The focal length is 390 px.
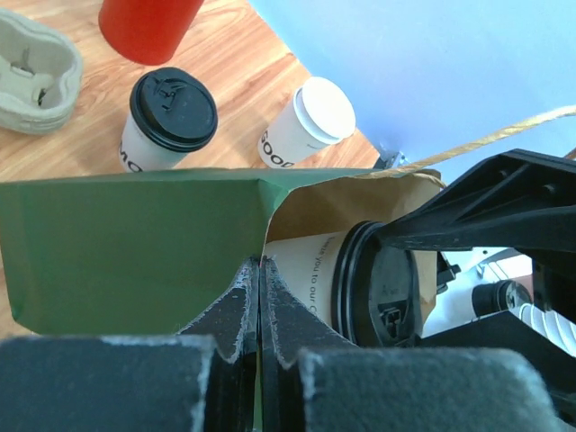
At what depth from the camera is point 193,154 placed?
0.51 m

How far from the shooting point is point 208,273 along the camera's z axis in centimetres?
16.4

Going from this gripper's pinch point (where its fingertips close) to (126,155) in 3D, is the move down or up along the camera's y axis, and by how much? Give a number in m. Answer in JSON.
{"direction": "up", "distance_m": 0.085}

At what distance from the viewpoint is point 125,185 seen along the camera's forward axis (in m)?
0.18

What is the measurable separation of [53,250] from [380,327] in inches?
8.04

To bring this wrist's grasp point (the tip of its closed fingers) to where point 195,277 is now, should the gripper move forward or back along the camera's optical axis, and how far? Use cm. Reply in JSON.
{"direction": "forward", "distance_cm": 2.0}

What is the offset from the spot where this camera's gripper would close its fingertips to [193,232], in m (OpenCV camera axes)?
(-0.029, -0.012, 0.015)

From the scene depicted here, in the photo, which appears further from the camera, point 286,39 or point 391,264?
point 286,39

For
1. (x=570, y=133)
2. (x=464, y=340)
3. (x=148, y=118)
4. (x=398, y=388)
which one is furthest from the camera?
(x=570, y=133)

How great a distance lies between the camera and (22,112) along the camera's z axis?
1.073 ft

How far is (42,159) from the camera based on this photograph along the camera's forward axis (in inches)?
15.43

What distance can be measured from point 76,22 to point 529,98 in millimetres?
681

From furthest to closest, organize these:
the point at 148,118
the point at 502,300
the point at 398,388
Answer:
the point at 502,300 > the point at 148,118 > the point at 398,388

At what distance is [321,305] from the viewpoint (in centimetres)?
20.3

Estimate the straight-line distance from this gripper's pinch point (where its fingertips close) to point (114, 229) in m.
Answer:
0.09

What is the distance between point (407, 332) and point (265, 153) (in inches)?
15.27

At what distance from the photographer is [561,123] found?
65.3cm

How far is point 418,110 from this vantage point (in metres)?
0.74

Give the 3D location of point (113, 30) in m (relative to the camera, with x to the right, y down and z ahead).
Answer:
(-0.218, -0.232, 0.472)

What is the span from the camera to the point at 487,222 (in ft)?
0.58

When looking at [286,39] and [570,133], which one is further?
[286,39]

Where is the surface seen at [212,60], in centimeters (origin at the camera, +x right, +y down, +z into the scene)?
(-11.6, -23.8, 59.1)

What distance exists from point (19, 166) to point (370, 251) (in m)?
0.36

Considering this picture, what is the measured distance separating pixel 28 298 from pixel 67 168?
169 millimetres

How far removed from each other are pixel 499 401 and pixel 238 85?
0.62 meters

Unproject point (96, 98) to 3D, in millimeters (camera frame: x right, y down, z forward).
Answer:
(-230, -141, 453)

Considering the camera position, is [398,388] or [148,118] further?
[148,118]
